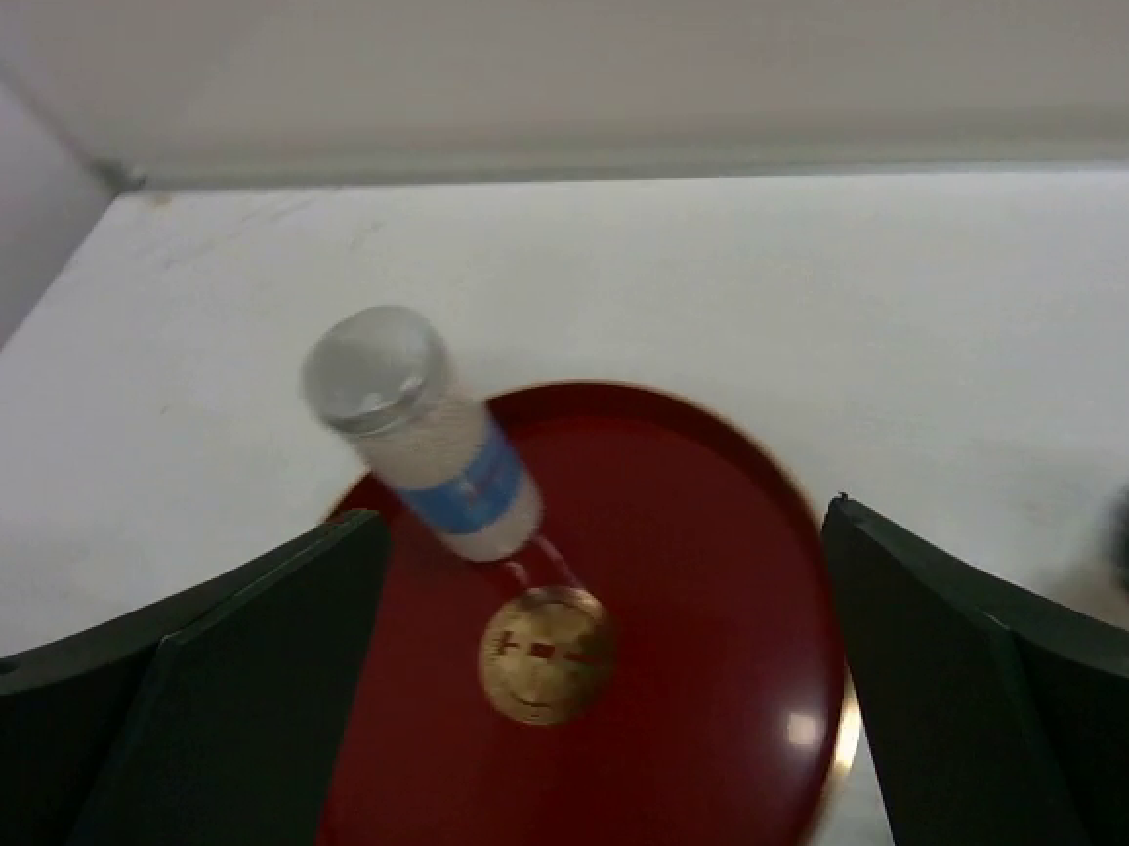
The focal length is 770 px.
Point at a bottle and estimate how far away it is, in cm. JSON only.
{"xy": [379, 376], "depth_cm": 31.4}
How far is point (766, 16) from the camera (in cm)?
47.0
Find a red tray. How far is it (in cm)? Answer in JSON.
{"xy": [627, 727], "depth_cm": 36.2}
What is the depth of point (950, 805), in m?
0.09
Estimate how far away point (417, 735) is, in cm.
38.0
